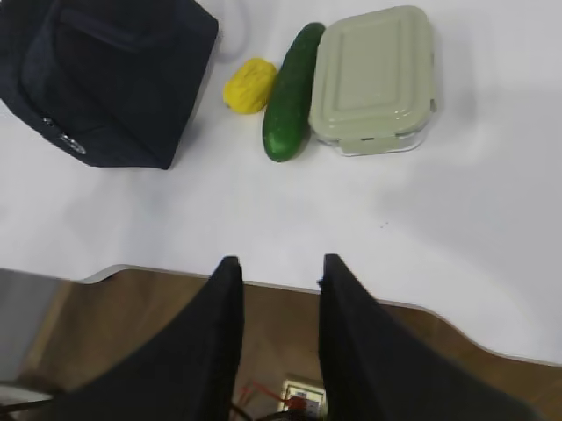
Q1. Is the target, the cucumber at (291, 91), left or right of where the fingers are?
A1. right

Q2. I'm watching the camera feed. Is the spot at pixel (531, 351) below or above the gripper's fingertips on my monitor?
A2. below

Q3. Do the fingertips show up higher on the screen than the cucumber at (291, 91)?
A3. no

